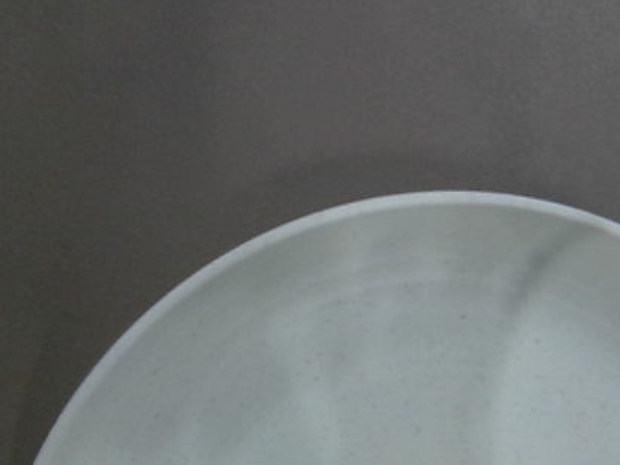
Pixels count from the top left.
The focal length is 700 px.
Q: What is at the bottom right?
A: It is a pale, round dish with faint specks, like a plate or shallow bowl.
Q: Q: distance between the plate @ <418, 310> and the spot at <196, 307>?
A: Roughly 5.5 cm.
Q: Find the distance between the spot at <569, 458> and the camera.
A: Roughly 17.3 cm.
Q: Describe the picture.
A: Part of a pale, speckled round dish with a lighter rim sits on a plain dark grey-brown surface in dim light, with soft shadows across it.
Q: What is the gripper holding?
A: No gripper is visible in the photo, and nothing is seen being held.
